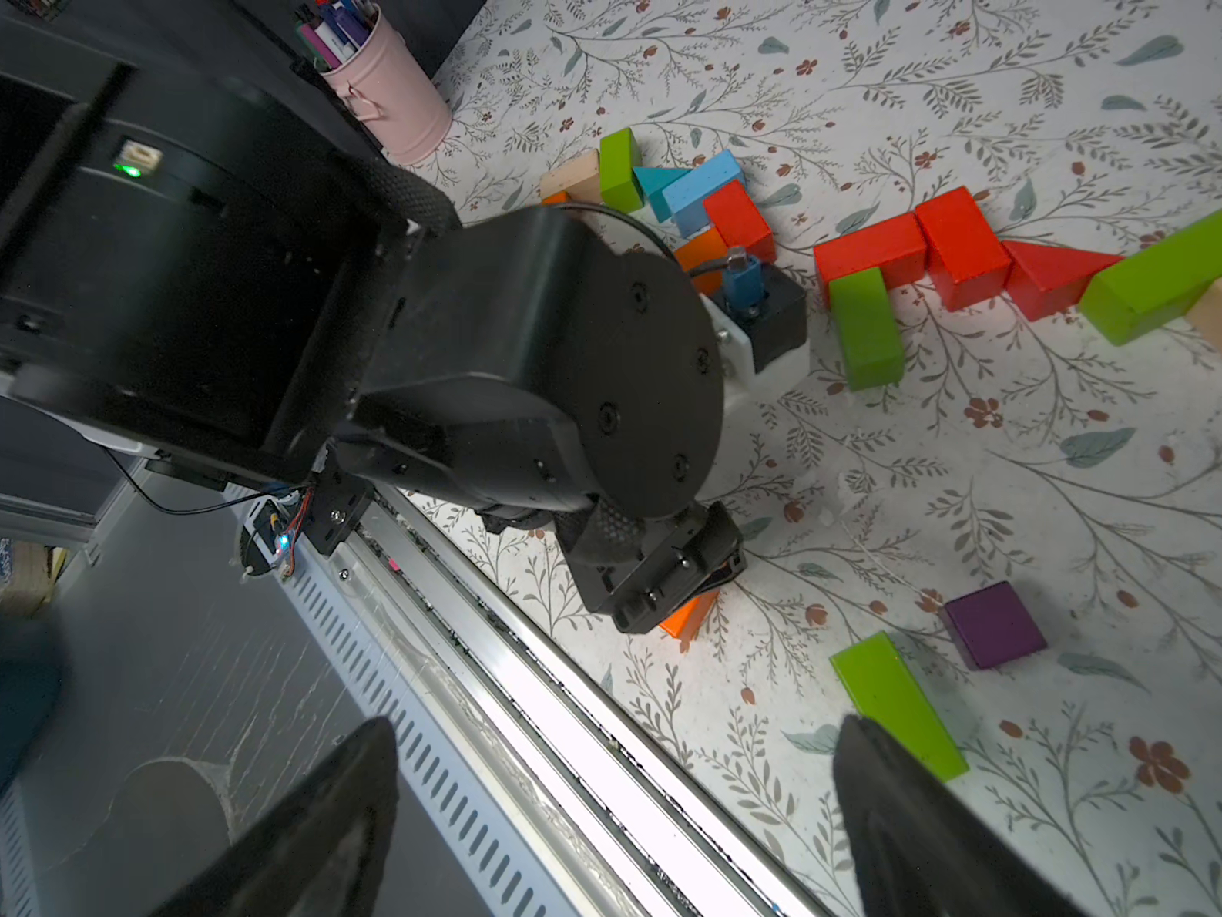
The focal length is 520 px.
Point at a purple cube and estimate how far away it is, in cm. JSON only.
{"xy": [993, 630], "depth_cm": 23.3}
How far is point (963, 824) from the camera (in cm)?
6.9
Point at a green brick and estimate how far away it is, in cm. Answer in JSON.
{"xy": [618, 146], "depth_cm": 44.6}
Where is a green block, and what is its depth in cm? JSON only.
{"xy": [1147, 290], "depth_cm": 25.3}
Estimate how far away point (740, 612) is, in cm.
30.8
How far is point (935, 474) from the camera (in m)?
0.29
